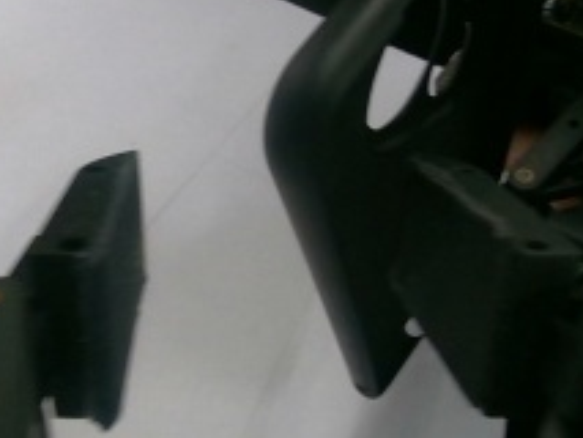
<question>distance from camera to pixel <192, 231>? I need it in centimeters. Round it. Number only.</question>
<answer>31</answer>
<question>which of pixel <108, 365> and pixel <307, 359> does the camera see from farther away</question>
<answer>pixel <307, 359></answer>
<question>From this vantage point, how far off is pixel <39, 34>? I need it in centimeters. Round it. Number only.</question>
<answer>40</answer>
<question>Under 9.7cm from the camera, pixel <26, 346>?</question>
<answer>yes</answer>
